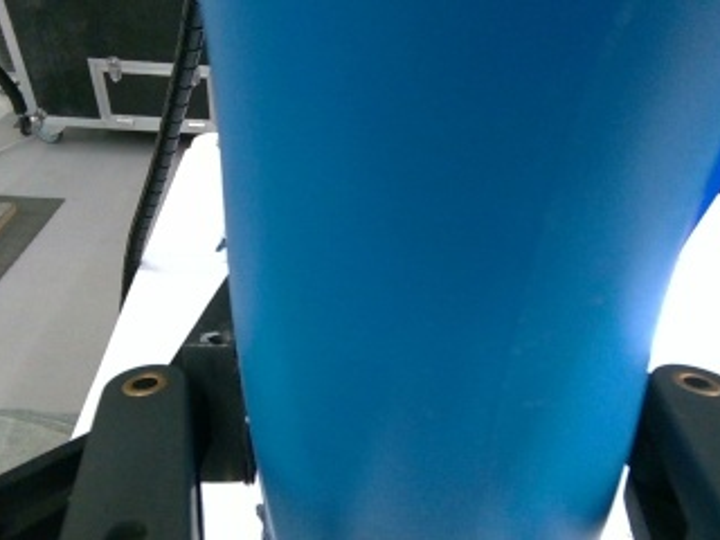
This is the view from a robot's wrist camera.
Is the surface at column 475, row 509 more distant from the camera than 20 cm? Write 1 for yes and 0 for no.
0

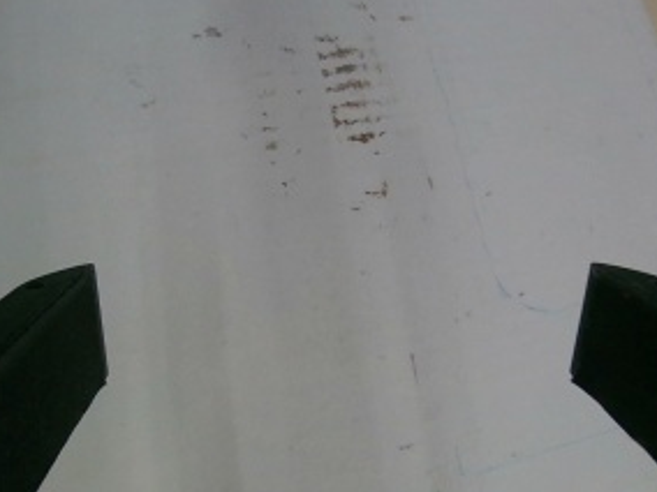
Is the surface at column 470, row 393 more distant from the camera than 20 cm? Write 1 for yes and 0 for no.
1

